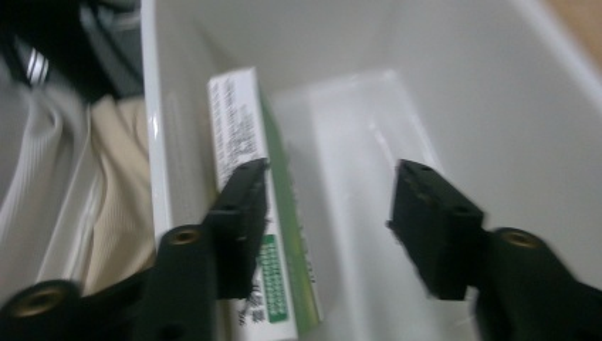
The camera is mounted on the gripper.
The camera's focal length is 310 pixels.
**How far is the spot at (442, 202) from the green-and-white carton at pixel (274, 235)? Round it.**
8 centimeters

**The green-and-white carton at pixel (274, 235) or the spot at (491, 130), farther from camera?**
the spot at (491, 130)

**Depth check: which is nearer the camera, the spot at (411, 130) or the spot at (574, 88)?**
the spot at (574, 88)

